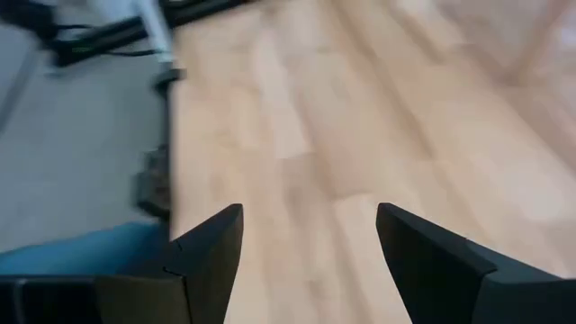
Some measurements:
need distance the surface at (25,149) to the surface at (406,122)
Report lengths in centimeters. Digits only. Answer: 219.0
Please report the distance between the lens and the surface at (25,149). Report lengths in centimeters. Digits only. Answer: 173.5
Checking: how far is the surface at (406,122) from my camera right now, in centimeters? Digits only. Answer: 37.7
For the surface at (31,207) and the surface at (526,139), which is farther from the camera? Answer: surface at (31,207)
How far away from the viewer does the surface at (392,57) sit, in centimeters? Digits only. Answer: 44.4
